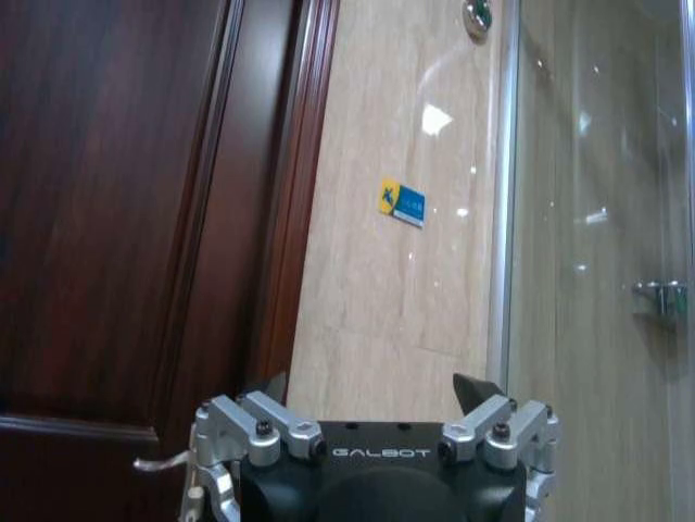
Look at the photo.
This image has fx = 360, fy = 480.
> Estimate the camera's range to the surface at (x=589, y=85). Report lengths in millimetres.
1186
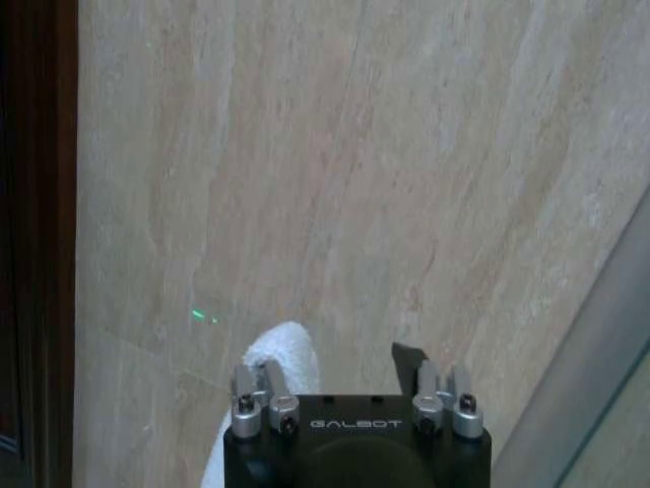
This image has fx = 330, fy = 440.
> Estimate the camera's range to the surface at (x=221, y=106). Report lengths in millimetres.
286
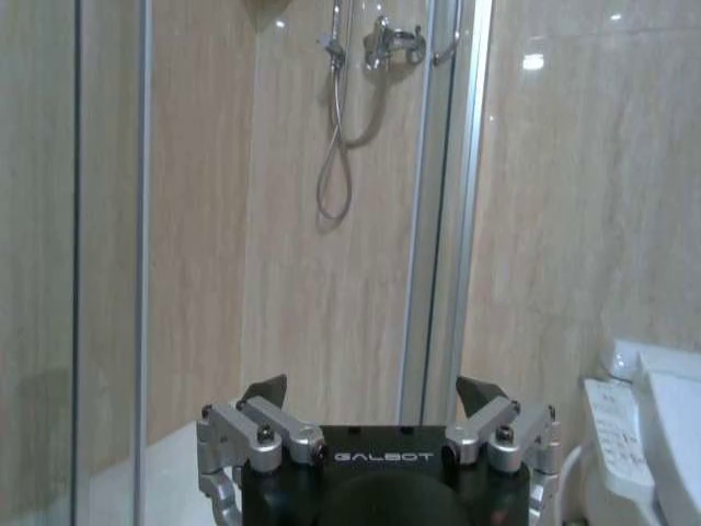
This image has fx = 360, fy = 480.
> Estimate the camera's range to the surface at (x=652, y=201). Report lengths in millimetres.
849
